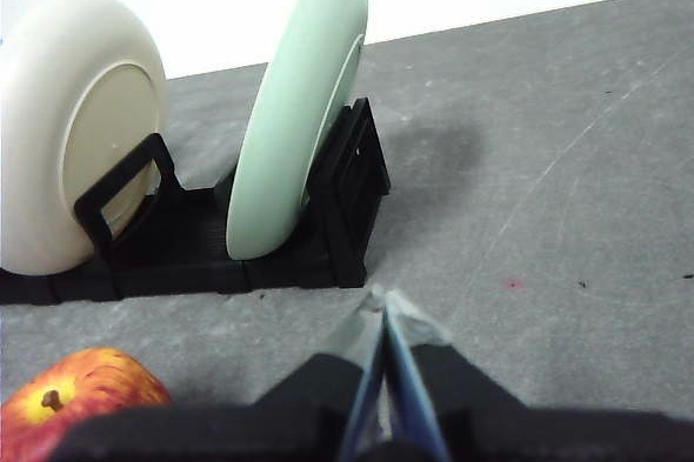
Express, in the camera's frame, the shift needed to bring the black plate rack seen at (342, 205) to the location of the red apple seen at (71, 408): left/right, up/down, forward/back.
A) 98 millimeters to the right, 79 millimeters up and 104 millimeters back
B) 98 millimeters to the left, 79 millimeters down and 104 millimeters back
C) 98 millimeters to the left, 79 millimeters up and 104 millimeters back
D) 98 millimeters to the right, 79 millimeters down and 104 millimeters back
B
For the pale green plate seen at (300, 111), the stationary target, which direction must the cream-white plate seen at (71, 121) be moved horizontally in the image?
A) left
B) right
B
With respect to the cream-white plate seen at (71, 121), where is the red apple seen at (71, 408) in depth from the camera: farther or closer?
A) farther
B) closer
B
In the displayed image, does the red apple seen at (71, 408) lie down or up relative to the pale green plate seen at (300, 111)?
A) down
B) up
A
